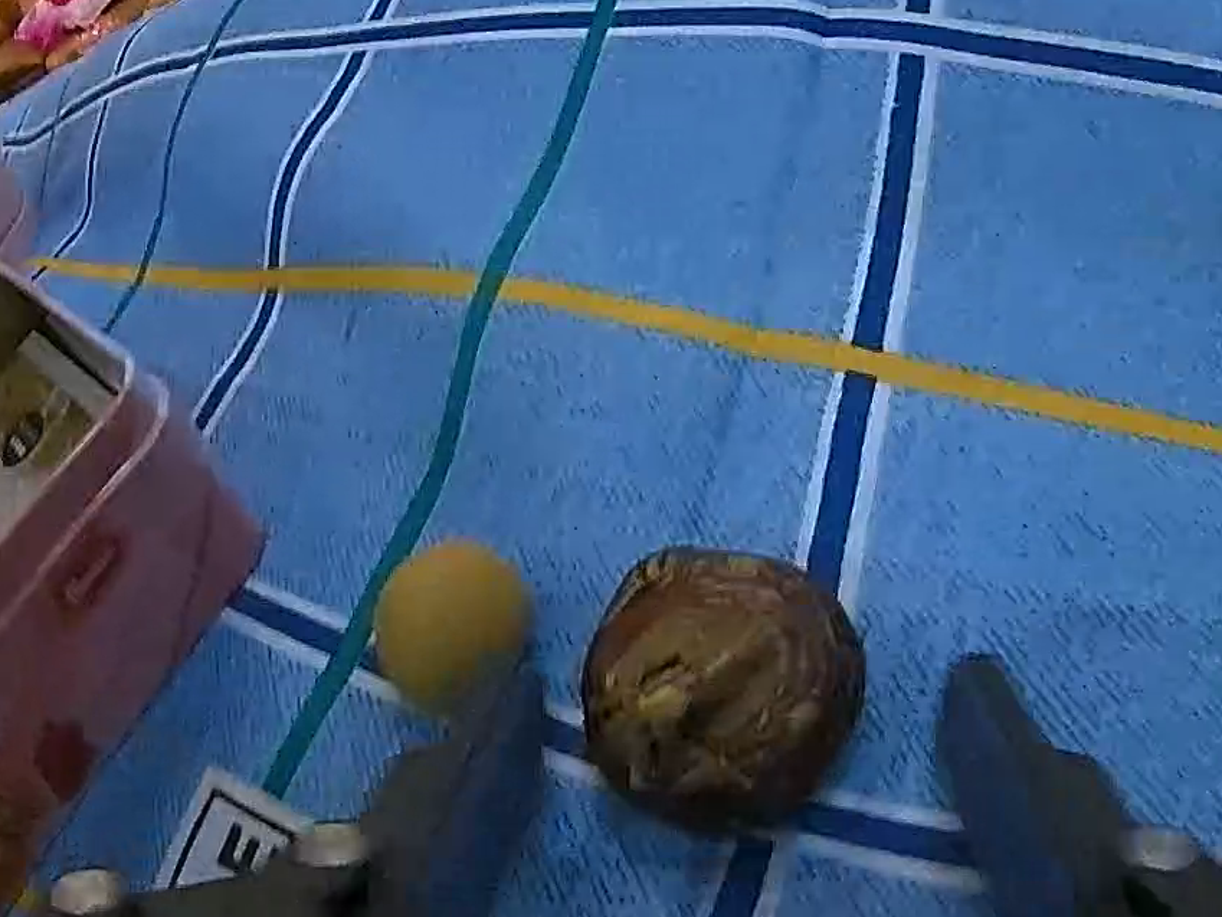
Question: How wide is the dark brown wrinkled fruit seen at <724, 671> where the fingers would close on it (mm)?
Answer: 37

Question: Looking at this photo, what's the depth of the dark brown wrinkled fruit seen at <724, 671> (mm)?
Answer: 111

